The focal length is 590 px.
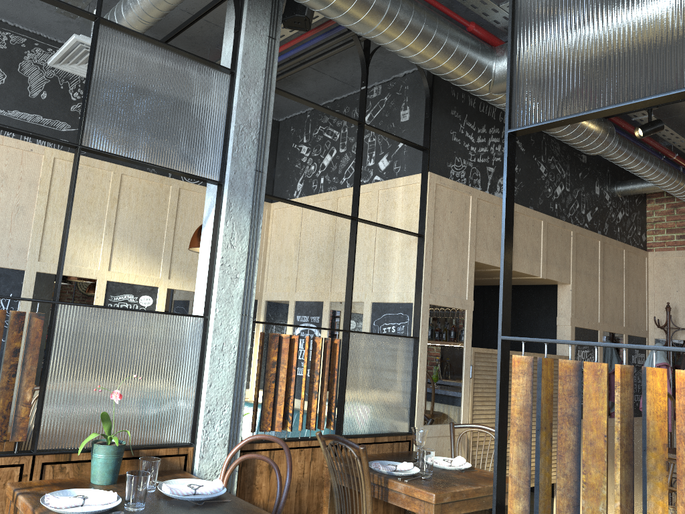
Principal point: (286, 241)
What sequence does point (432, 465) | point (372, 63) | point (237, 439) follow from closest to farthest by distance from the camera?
1. point (237, 439)
2. point (432, 465)
3. point (372, 63)

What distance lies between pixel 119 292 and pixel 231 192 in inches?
73.9

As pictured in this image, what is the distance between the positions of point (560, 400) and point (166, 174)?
3.67 m

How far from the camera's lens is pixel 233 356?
9.42 ft

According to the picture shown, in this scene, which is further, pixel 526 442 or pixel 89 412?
pixel 89 412

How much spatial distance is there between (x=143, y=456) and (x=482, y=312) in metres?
5.10

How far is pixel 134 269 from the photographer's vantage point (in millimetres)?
4490

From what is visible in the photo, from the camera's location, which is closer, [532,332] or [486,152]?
[486,152]

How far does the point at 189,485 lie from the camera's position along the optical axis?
233 centimetres

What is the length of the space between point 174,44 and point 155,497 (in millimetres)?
3077

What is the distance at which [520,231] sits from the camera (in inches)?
181

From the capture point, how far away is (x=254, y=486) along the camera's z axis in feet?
9.66

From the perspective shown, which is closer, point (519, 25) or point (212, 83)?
point (519, 25)

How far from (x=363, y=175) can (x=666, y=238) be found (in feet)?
11.9

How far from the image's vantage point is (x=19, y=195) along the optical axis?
13.2 feet

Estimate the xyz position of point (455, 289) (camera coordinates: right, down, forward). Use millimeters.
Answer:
(1163, 327, 4046)

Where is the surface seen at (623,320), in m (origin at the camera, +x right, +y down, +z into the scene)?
(3.21, 0.75, 5.61)

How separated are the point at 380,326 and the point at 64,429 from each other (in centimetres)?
227

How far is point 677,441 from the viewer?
1439mm

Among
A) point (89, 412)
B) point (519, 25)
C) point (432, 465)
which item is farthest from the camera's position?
point (432, 465)

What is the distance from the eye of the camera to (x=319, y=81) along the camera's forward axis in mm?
4578

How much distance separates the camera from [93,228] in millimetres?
4317

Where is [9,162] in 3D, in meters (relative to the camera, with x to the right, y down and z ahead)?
(-1.88, -0.53, 3.99)
